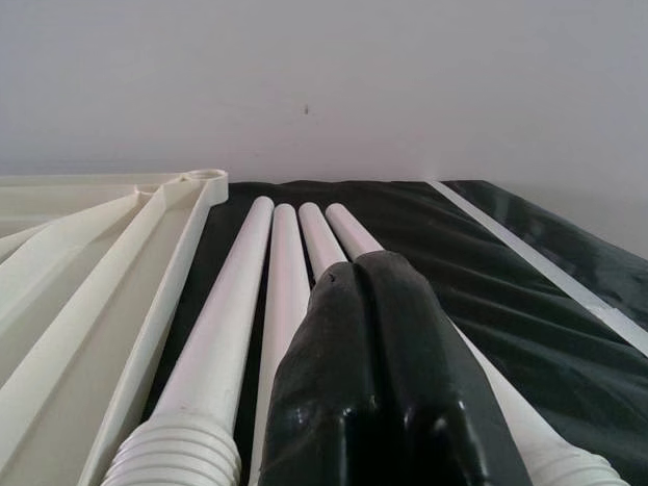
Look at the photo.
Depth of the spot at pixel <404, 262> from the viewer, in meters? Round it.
0.08
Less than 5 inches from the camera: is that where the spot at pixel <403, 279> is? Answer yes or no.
yes
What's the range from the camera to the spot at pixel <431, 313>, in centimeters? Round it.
7
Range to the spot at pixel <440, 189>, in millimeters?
636
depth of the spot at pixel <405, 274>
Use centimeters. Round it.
8
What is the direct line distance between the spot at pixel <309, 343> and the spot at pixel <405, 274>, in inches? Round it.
1
